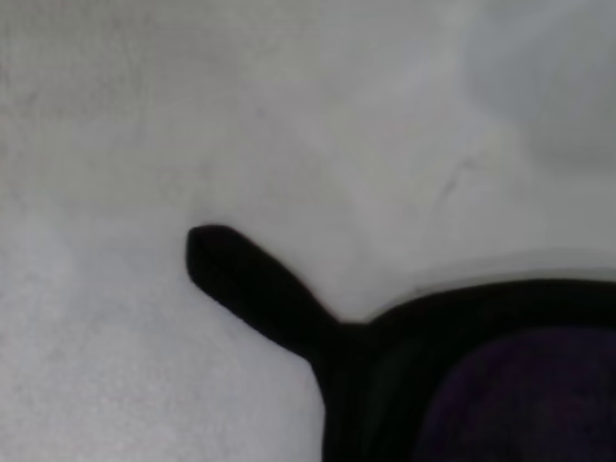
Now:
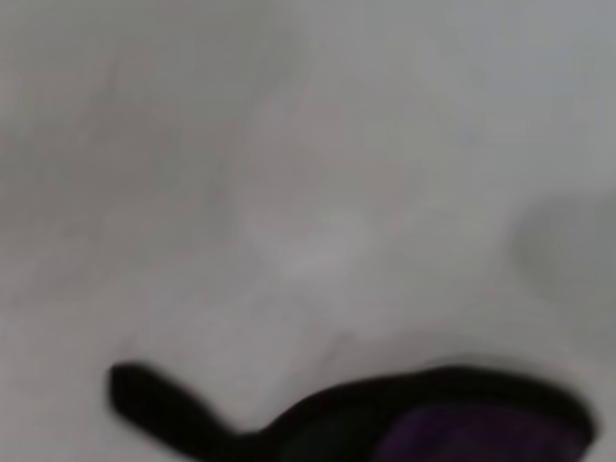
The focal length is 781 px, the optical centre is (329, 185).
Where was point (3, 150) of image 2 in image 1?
out of view
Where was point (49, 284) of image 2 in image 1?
[92, 91]
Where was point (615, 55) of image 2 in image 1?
out of view
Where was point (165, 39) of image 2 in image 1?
out of view
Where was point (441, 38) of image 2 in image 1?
out of view
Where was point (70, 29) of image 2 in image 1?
out of view
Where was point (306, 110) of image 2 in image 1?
out of view
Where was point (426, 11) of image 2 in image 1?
out of view
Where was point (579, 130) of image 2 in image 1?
out of view
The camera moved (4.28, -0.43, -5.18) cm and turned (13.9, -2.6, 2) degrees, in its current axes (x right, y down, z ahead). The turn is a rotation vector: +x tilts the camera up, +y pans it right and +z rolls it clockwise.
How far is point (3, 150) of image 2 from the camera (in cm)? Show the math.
In image 1: out of view, so can't triangulate
Estimated depth ≈ 29.4 cm
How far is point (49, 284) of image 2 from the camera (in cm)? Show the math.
In image 1: (92, 91)
Lens distortion: small
With the camera's turn undone = (92, 91) rotated by (-13.9, 2.6, -2) degrees = (130, 289)
Shift in x = 130 - 49 = 81 px
Pixels from centre = 130 - 329 = -199 px
Depth = (focal length · move right - pixels from centre · move ahead) / shift = (781 · 4.28 - (-199) · (-5.18)) / 81 = (3342.68 - 1030.82) / 81 = 2311.86 / 81 = 28.5 cm
